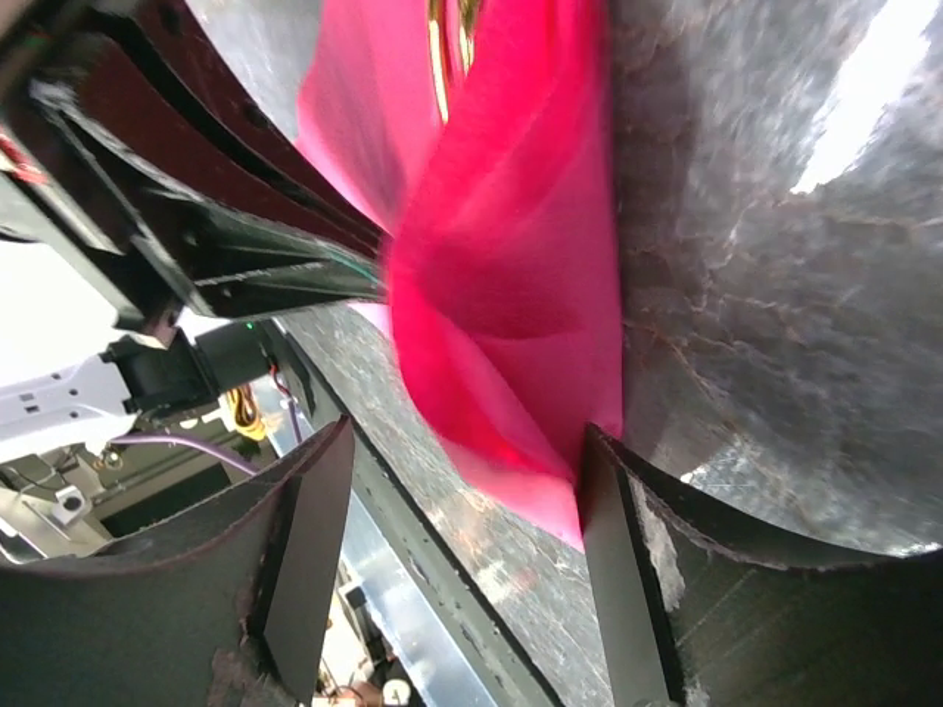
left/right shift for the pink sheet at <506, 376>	Right: 1.1 cm.
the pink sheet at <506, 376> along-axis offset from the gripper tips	0.6 cm.
